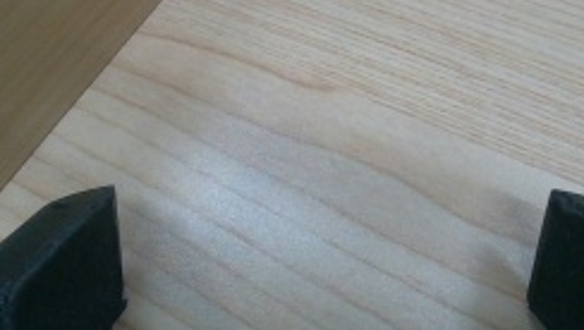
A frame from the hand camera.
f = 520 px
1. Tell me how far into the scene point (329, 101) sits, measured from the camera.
13.1 centimetres
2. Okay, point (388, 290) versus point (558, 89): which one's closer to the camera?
point (388, 290)
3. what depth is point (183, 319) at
10.4 centimetres
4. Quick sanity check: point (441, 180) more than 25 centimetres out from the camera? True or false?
false
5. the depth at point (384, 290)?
10.6 centimetres
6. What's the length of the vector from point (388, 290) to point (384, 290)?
0.1 centimetres
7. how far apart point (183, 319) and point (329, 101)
6.3 centimetres
